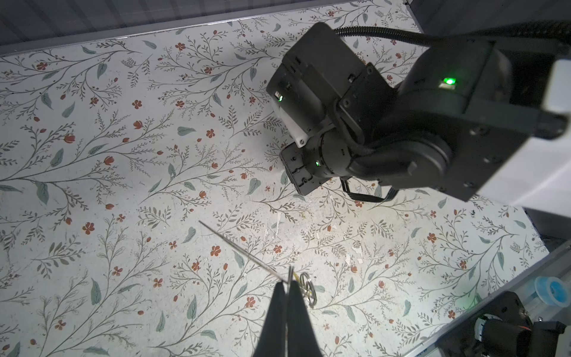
the spot at pixel 224,20 distance to camera:
45 cm
viewer distance to the spot at pixel 237,181:
37 cm
nearer to lens (the spot at pixel 482,279 / the spot at pixel 366,111):
the spot at pixel 366,111
measured distance the spot at pixel 224,20 to the spot at pixel 237,181:
35 cm
the spot at pixel 178,285 depth from viewpoint:
32 cm
Euclidean the spot at pixel 482,279–the spot at pixel 379,124:
47 cm
